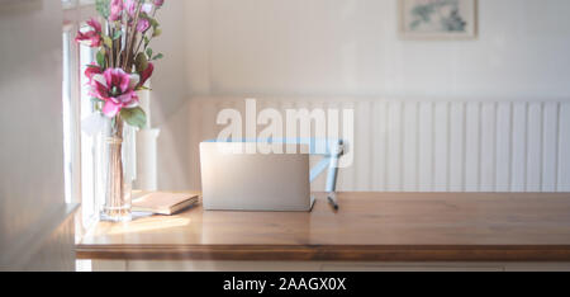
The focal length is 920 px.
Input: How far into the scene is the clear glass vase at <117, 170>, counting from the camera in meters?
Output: ~2.49 m
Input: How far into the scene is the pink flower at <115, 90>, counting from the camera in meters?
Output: ~2.40 m
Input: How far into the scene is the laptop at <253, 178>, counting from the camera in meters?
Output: ~2.55 m
